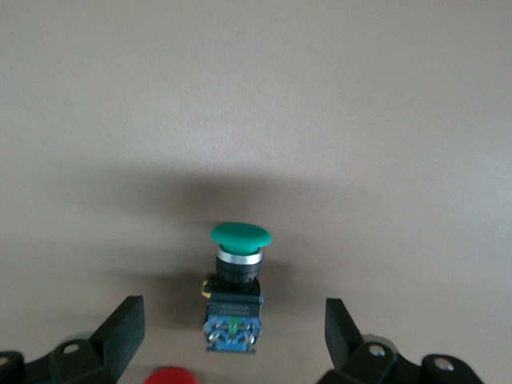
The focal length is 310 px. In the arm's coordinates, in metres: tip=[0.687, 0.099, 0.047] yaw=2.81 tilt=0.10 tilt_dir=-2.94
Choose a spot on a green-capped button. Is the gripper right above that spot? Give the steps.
Green-capped button: pixel (236, 280)
Spot straight below the gripper: (236, 286)
Offset right in the picture ~ 0.001 m
Offset up in the picture ~ 0.003 m
Picture right, in the arm's axes = (cos(yaw), sin(yaw)) = (cos(2.81), sin(2.81)) = (-0.946, 0.326)
Picture up, in the arm's axes = (-sin(yaw), cos(yaw)) = (-0.326, -0.946)
Move = offset right * picture right + offset up * picture up = 0.001 * (-0.946, 0.326) + 0.003 * (-0.326, -0.946) = (-0.002, -0.003) m
Goal = tip + move = (0.687, 0.099) + (-0.002, -0.003) = (0.685, 0.096) m
Distance to move = sqrt((-0.002)**2 + (-0.003)**2) = 0.004 m
Lined up (within 0.02 m)? 0.004 < 0.02, so yes
